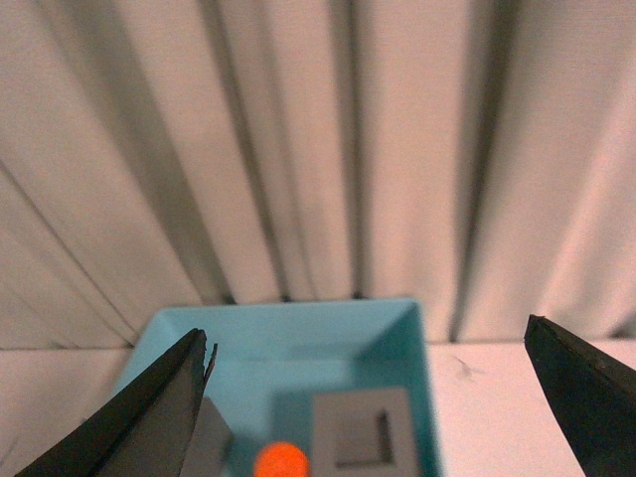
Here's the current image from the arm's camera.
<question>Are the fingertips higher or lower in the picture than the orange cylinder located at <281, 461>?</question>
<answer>The fingertips are higher in the picture.</answer>
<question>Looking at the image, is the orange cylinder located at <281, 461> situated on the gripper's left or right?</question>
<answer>Left, I think.</answer>
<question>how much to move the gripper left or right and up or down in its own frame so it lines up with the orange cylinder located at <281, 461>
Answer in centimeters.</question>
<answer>Move 3.9 cm left and 25.7 cm down.</answer>
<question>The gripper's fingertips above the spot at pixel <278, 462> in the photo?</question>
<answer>Yes.</answer>
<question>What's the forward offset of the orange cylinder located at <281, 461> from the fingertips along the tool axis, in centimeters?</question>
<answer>11.9 cm from the fingertips.</answer>
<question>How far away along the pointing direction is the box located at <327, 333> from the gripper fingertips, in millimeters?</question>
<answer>The box located at <327, 333> is 275 mm ahead.</answer>
